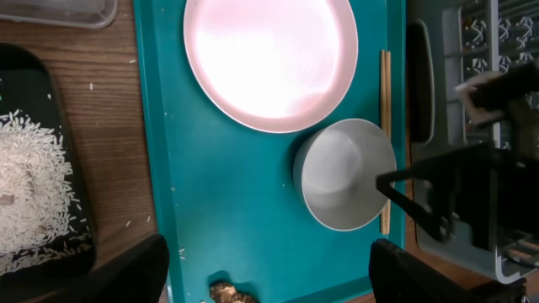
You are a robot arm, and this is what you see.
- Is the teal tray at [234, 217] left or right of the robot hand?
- left
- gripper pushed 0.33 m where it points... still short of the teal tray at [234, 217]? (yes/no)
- no
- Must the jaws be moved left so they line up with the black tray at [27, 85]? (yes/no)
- yes
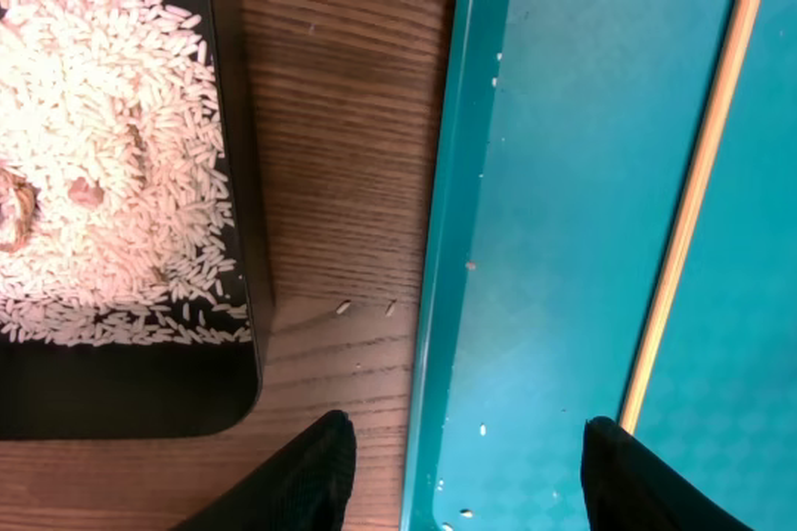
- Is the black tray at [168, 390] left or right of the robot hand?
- left
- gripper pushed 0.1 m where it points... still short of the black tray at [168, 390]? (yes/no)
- no
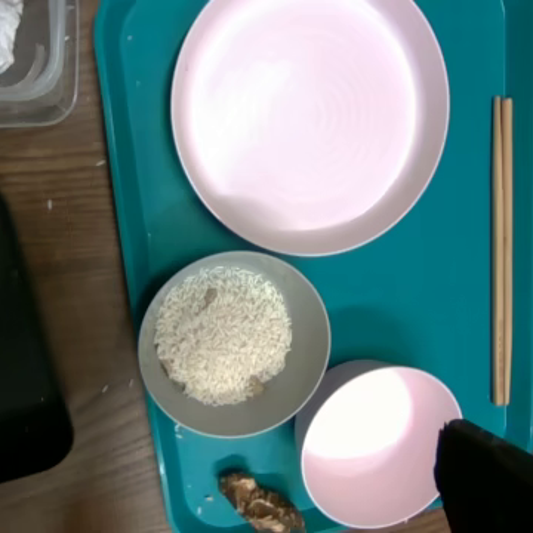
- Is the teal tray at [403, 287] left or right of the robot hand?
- right
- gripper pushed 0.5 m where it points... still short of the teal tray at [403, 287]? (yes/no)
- no
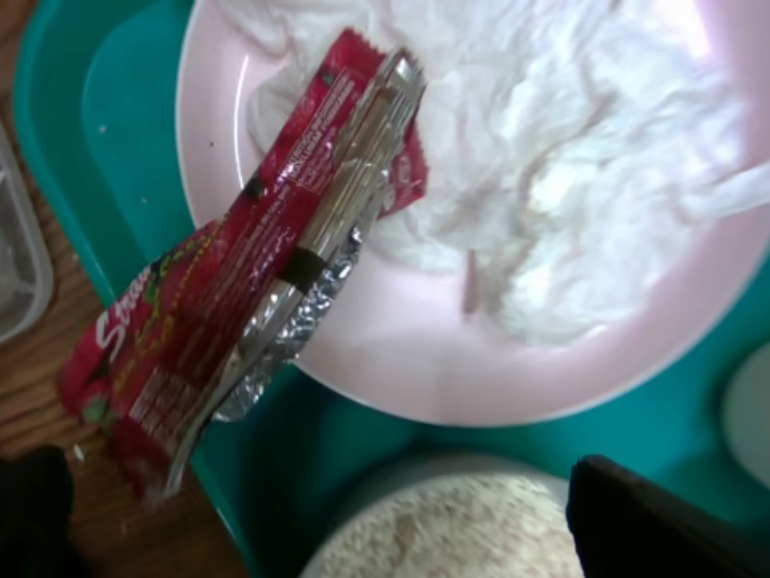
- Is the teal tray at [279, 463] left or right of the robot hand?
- left
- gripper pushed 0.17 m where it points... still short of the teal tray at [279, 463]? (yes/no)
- no
